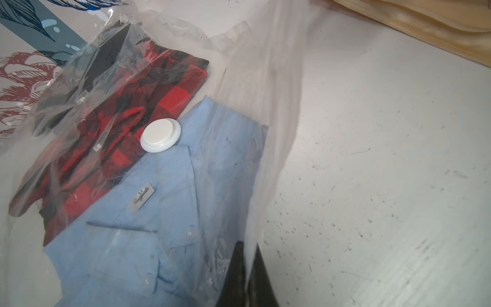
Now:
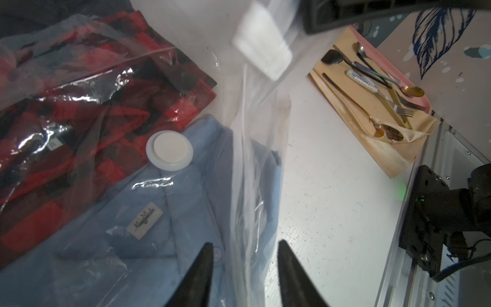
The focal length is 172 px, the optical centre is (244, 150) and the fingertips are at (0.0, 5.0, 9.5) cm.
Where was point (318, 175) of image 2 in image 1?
[340, 135]
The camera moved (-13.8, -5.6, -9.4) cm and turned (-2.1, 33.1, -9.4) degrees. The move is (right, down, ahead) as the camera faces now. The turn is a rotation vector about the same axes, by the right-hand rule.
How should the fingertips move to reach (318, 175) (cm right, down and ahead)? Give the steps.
Match in image 1: (340, 135)
Lens distortion: small
Corrected for the turn = (340, 135) rotated by (2.1, -33.1, 9.4) degrees = (234, 137)
Parallax in x = 234 − 318 = -84 px
Pixels from centre = 234 − 244 = -10 px
Depth = (focal length × move right − pixels from centre × move ahead) / parallax = (172 × (-13.8) − (-10) × (-9.4)) / (-84) = (-2373.6 − 94) / (-84) = -2467.6 / (-84) = 29.4 cm
Right of the camera ≈ 12.6 cm
Down from the camera ≈ 3.9 cm
Offset = (right, down, depth) − fingertips = (12.6, 3.9, 29.4) − (0.0, 5.0, 9.5) = (12.6, -1.1, 19.9) cm
Between the fingers? no
